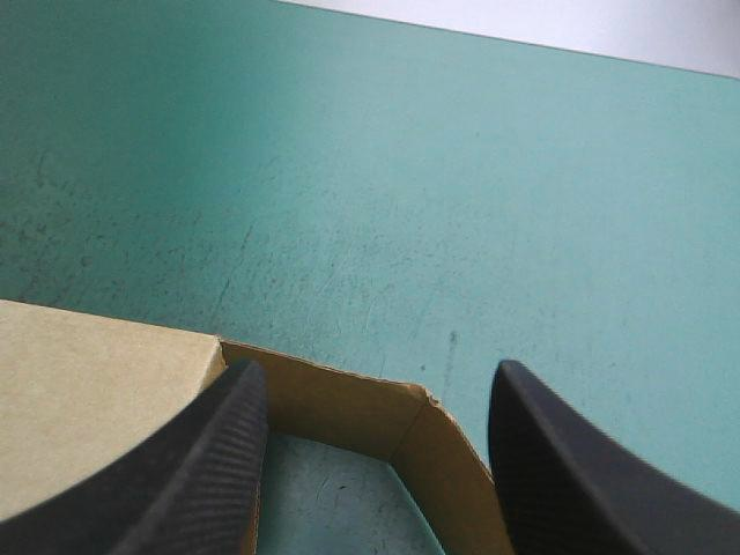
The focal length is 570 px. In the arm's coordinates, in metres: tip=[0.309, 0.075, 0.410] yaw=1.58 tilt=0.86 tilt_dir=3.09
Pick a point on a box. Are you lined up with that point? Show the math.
Box: pixel (111, 378)
Going straight down, the gripper lands at: (332, 510)
Error right in the picture ≈ -0.106 m
Error up in the picture ≈ 0.040 m
Picture right, in the arm's axes = (cos(yaw), sin(yaw)) = (cos(1.58), sin(1.58)) = (-0.009, 1.000)
Picture up, in the arm's axes = (-sin(yaw), cos(yaw)) = (-1.000, -0.009)
Move = error right * picture right + error up * picture up = -0.106 * (-0.009, 1.000) + 0.040 * (-1.000, -0.009) = (-0.039, -0.106) m
Goal = tip + move = (0.309, 0.075) + (-0.039, -0.106) = (0.270, -0.031) m
Distance to move = sqrt((-0.039)^2 + (-0.106)^2) = 0.113 m
Lined up (within 0.02 m)? 0.113 >= 0.02, so no
